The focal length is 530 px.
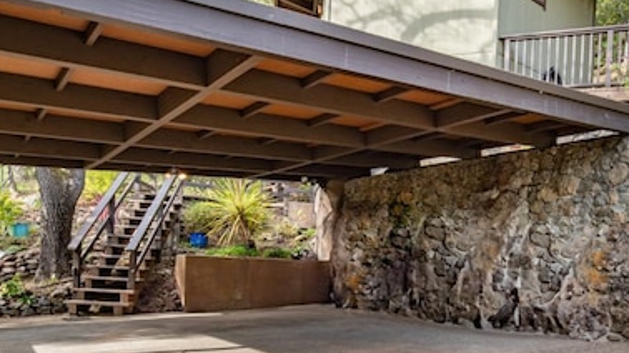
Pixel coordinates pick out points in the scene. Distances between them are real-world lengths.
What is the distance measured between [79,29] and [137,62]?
382 mm

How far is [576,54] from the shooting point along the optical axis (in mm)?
9046

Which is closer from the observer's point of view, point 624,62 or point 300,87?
point 300,87

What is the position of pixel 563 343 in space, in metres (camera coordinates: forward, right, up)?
(4.85, 2.36, -1.59)

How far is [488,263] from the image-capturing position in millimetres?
6087

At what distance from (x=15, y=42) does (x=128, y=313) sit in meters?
5.65

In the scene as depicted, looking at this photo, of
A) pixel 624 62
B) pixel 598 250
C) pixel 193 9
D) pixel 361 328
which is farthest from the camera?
pixel 624 62

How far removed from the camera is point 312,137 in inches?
223

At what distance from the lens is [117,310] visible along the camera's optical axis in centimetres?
792

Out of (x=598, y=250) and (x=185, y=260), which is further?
(x=185, y=260)

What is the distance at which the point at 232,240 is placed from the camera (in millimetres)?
10052

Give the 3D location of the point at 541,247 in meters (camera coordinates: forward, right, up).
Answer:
(5.57, 2.45, -0.76)

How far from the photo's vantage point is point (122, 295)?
8.04 m

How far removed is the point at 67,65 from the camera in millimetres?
3454

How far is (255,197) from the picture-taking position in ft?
33.3

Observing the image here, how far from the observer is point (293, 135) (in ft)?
18.3

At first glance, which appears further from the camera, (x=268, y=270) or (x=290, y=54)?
(x=268, y=270)

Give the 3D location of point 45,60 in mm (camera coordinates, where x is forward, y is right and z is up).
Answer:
(3371, -1612, 688)

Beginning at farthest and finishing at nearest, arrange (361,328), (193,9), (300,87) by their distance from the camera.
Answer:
(361,328) > (300,87) > (193,9)

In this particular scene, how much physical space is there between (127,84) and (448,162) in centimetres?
420

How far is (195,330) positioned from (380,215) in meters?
3.13

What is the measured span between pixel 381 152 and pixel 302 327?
2449mm

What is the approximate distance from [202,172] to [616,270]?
554 centimetres
